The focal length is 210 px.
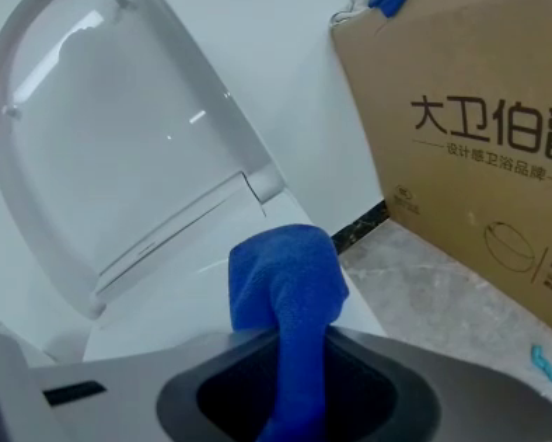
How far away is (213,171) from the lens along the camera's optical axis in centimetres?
29.3

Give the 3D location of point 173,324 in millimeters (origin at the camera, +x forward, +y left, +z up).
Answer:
(204, 111, -109)

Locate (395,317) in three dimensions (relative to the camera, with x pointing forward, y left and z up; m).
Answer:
(0.471, -0.309, -0.256)

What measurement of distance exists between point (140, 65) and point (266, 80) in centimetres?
30.3

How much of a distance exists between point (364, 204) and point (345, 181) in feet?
0.41

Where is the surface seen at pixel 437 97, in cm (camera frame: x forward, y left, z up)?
(27.7, -27.8, 22.1)

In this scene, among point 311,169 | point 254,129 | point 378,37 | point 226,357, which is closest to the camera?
point 226,357

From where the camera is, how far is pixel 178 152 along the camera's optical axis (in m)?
0.28

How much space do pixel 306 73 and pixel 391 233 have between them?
1.894 feet

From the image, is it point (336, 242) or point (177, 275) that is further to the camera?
point (336, 242)

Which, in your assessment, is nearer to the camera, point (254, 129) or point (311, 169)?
point (254, 129)

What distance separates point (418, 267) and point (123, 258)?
0.70 m

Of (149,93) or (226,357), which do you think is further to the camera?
(149,93)

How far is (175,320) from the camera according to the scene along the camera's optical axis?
0.20 metres

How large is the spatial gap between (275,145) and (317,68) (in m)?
0.23

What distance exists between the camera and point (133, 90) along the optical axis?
0.24 metres

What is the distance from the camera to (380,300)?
53.1 cm

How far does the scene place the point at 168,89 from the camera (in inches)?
9.84

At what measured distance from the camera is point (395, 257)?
23.74 inches

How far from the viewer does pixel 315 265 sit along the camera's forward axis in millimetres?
108

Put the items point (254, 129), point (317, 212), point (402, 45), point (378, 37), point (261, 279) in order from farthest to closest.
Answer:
point (317, 212)
point (378, 37)
point (402, 45)
point (254, 129)
point (261, 279)

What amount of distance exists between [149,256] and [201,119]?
0.648ft

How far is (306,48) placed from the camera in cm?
43.9
